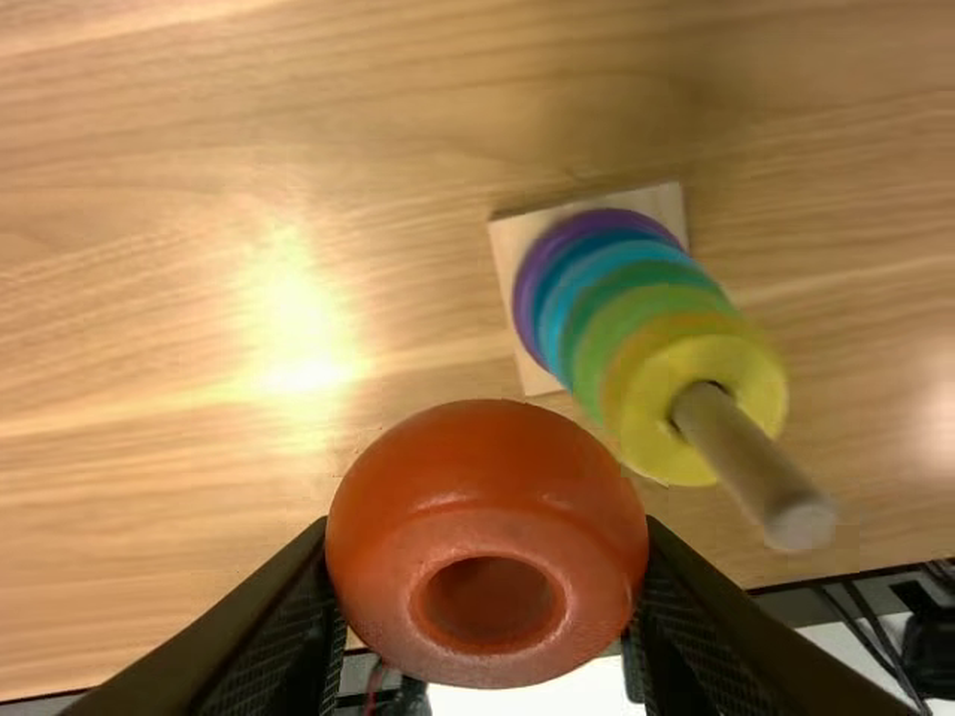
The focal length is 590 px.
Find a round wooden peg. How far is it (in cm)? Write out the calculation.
Position in the image: (745, 461)
Edges: (730, 492), (776, 446)
Size in the image = sqrt((776 - 730)^2 + (492 - 446)^2) = 65 px
Physical size ≈ 1.3 cm
Depth = focal length * physical size / size in the image = 590 * 1.3 / 65 = 11.8 cm
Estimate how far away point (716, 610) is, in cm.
6.3
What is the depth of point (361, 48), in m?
0.240
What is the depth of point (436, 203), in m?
0.264
